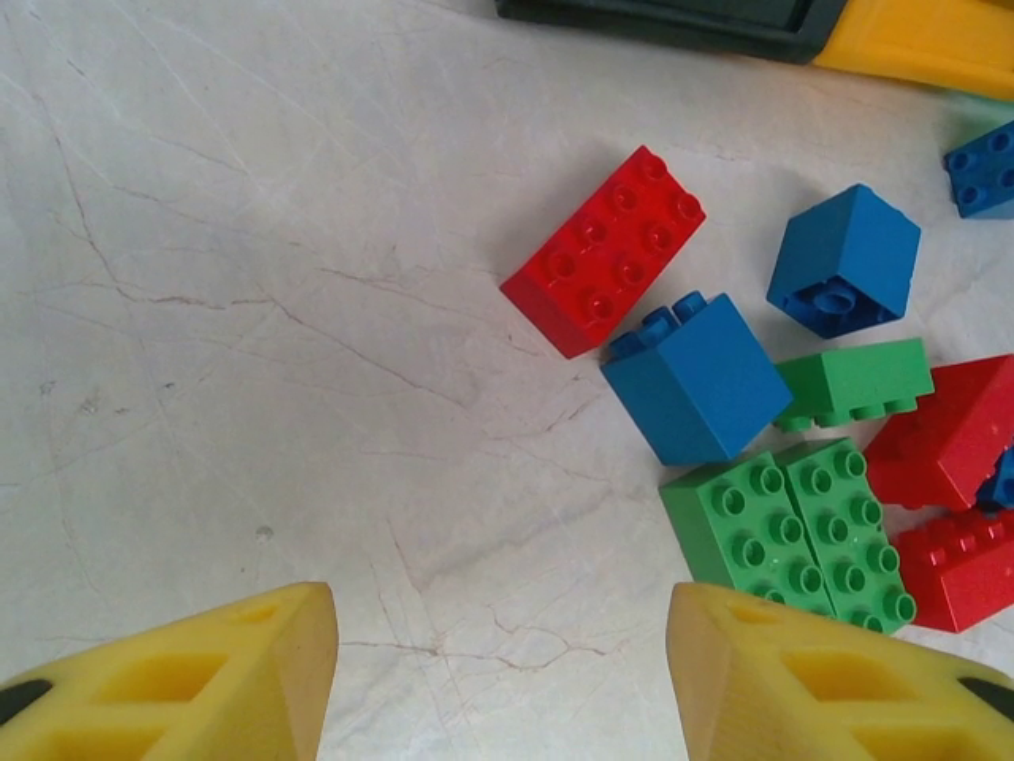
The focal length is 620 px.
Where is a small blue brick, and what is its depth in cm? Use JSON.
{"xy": [979, 167], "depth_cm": 26.9}
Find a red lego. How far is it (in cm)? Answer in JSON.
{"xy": [582, 281], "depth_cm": 17.9}
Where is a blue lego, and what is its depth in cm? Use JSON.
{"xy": [846, 260], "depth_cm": 20.2}
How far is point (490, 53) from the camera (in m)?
0.204
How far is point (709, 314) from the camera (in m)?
0.178
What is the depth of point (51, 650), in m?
0.136
